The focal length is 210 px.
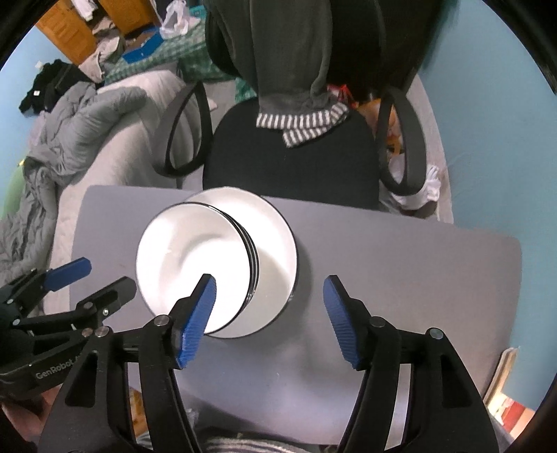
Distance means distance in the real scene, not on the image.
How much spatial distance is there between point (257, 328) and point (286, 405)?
152mm

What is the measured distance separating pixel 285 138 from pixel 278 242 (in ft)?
1.301

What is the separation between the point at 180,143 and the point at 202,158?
534 mm

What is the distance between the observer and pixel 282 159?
1.759 ft

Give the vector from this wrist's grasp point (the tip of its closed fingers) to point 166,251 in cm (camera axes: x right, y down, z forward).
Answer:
(-10.0, -1.5, 5.9)

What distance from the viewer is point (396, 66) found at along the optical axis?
0.584 meters

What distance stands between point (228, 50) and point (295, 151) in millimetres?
335

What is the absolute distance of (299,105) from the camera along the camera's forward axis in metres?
0.527

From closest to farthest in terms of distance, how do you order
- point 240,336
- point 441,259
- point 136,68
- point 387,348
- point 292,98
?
point 387,348, point 240,336, point 441,259, point 292,98, point 136,68

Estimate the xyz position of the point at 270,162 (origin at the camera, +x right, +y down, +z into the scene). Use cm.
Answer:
(0.1, -17.1, 53.8)

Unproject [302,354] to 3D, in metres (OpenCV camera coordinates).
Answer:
(0.042, 0.164, 0.243)

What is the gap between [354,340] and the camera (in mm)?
73

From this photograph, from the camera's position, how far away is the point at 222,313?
15.7 cm

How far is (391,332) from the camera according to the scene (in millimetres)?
70

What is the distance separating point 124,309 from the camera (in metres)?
0.281

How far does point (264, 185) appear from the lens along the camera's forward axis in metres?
0.532

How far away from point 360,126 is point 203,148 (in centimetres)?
44.8

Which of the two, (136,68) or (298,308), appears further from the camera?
(136,68)

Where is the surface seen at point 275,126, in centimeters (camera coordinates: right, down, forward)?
(1.3, -27.7, 53.8)

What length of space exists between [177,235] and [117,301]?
90 mm

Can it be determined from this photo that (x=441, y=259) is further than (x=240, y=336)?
Yes

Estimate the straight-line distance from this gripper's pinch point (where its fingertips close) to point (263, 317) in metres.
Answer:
0.101

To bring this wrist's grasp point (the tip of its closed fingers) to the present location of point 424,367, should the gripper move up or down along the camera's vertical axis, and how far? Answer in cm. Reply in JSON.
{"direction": "down", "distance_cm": 1.8}

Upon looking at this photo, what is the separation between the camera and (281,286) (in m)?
0.218

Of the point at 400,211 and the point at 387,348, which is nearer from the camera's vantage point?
the point at 387,348

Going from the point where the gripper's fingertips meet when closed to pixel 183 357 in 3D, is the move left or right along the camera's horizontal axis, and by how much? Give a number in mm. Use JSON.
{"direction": "left", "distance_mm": 36}

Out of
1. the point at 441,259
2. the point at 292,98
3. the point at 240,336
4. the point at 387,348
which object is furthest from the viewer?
the point at 292,98
